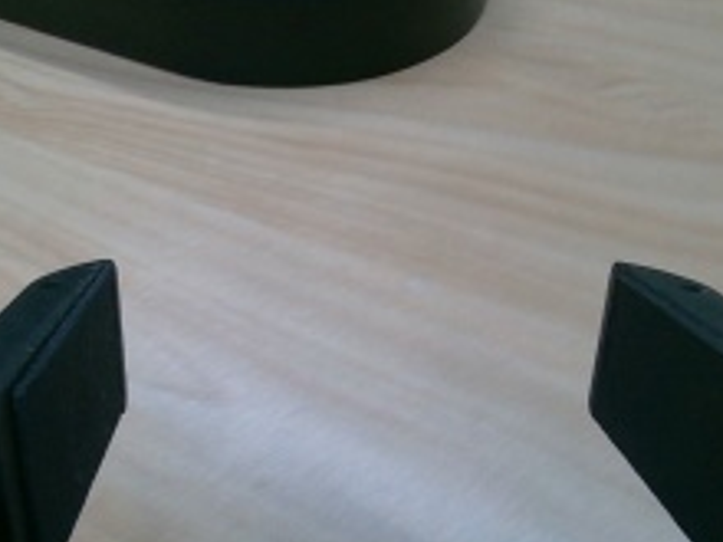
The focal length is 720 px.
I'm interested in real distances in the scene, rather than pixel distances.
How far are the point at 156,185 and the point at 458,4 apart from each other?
11.4cm

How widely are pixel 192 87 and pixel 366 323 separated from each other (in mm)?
104

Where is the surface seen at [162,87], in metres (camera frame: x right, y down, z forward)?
(-0.062, -0.057, 0.216)

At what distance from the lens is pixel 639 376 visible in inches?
3.64

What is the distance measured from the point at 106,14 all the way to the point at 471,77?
0.12 metres

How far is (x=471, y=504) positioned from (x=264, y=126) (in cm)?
12.2

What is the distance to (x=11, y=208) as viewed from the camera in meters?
0.18

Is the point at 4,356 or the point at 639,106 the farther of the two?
the point at 639,106

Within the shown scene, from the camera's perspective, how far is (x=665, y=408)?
88 millimetres

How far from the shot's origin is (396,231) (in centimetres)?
17.9

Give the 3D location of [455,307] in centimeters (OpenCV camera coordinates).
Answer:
(2.1, 0.8, 16.3)

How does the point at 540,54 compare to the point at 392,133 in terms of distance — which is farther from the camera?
the point at 540,54

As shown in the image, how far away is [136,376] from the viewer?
0.14 m

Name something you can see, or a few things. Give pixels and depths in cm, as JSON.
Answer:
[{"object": "tray", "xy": [264, 44], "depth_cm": 20.8}]

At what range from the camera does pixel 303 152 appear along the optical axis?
7.79 inches

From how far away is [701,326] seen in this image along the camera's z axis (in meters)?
0.08

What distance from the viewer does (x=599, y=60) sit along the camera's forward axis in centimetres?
23.9

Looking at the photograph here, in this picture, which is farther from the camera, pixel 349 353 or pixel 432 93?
pixel 432 93
